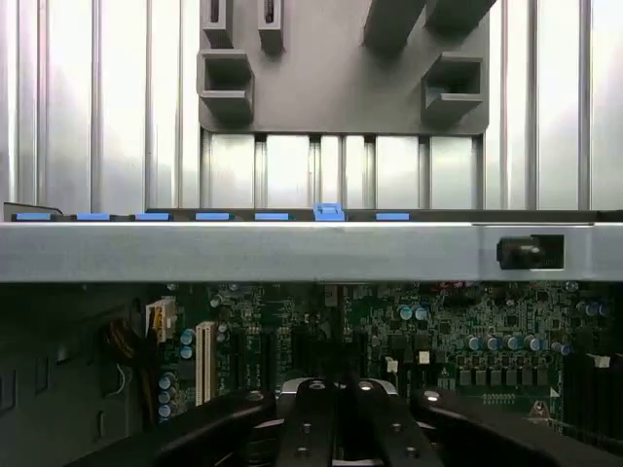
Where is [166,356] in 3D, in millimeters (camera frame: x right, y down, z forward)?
(-98, 81, 261)

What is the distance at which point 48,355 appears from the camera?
161 mm

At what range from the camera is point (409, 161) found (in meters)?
0.283

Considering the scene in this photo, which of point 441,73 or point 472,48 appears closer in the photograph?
point 441,73

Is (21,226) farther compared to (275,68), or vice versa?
(275,68)

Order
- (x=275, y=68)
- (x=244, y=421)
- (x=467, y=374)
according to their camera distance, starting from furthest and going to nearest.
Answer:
(x=275, y=68), (x=467, y=374), (x=244, y=421)

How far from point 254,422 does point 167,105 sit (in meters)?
0.252

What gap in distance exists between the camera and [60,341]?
169mm

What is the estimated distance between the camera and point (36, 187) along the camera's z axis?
27.6cm

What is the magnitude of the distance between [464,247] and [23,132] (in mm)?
315

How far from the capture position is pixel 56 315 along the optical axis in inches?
6.56

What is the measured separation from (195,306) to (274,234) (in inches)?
6.83

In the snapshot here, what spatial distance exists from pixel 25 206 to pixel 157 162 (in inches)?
3.39

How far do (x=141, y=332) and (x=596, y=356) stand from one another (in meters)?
0.295

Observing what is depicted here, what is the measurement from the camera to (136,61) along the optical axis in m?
0.280

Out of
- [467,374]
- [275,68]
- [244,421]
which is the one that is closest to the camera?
[244,421]

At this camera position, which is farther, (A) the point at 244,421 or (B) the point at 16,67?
(B) the point at 16,67

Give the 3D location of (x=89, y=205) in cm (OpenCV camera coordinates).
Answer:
(-16.1, -2.4, 27.7)

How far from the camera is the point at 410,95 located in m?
0.279

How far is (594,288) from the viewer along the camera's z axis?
26.2 cm

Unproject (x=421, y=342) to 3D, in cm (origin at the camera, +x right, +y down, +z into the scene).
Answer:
(7.5, 7.0, 25.6)

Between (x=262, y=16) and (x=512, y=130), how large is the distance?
0.197 m

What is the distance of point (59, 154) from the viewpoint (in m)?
0.278
